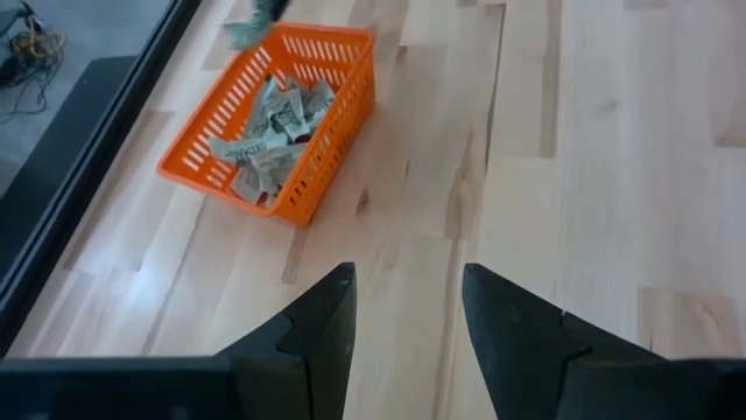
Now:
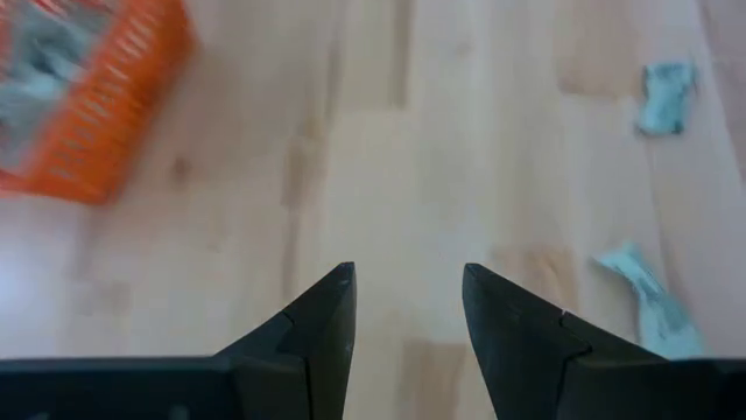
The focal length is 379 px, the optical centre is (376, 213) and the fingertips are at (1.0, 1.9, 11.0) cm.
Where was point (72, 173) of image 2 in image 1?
[298, 203]
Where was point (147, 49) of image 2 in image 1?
[350, 113]
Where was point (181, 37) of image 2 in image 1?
[369, 101]
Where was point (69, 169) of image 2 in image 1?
[296, 200]
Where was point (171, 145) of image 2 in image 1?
[356, 183]
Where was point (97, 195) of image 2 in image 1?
[306, 220]
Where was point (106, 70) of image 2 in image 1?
[328, 130]
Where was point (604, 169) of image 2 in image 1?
out of view
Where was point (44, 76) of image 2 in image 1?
[280, 134]
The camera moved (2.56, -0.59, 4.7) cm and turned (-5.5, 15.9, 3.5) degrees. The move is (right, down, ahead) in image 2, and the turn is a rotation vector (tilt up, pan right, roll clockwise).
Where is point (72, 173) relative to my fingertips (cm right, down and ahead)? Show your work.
In image 1: (298, 203)
Lens distortion: small
Corrected for the turn = (298, 203) rotated by (5.5, -15.9, -3.5) degrees = (176, 172)
Shift in x = 176 - 72 = 104 px
Pixels from centre = 176 - 376 = -200 px
Depth = (focal length * move right - pixels from centre * move ahead) / shift = (379 * 2.56 - (-200) * 4.7) / 104 = (970.24 - (-940)) / 104 = 1910.24 / 104 = 18.4 cm
Right of the camera ~ -14.9 cm
Down from the camera ~ -2.0 cm
Offset = (right, down, depth) - fingertips = (-14.9, -2.0, 18.4) - (1.0, 1.9, 11.0) = (-15.9, -3.9, 7.4) cm
Between the fingers? no
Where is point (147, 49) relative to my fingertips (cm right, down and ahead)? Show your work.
In image 1: (350, 113)
Lens distortion: small
Corrected for the turn = (350, 113) rotated by (5.5, -15.9, -3.5) degrees = (229, 70)
Shift in x = 229 - 147 = 82 px
Pixels from centre = 229 - 376 = -147 px
Depth = (focal length * move right - pixels from centre * move ahead) / shift = (379 * 2.56 - (-147) * 4.7) / 82 = (970.24 - (-690.9)) / 82 = 1661.14 / 82 = 20.3 cm
Right of the camera ~ -12.5 cm
Down from the camera ~ -8.9 cm
Offset = (right, down, depth) - fingertips = (-12.5, -8.9, 20.3) - (1.0, 1.9, 11.0) = (-13.5, -10.8, 9.3) cm
Between the fingers? no
